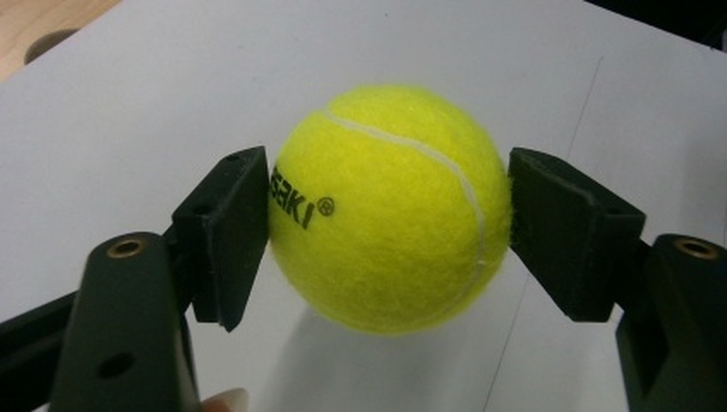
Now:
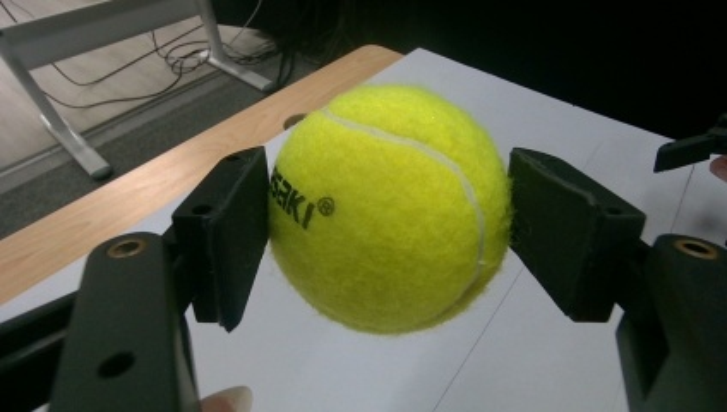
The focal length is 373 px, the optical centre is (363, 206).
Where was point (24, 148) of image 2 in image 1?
out of view
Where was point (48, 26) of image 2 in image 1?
out of view
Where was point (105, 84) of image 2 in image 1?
out of view
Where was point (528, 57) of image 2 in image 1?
out of view
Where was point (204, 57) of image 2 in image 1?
out of view
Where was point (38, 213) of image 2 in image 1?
out of view
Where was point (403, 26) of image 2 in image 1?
out of view
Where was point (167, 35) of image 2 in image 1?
out of view
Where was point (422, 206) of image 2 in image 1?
moved
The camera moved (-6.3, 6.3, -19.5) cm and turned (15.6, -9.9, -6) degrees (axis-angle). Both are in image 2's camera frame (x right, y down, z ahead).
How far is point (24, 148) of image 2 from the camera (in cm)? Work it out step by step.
Match in image 1: out of view, so can't triangulate
Estimated depth ~ 143.9 cm
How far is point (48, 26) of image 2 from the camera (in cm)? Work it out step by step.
Match in image 1: out of view, so can't triangulate
Estimated depth ~ 127.1 cm
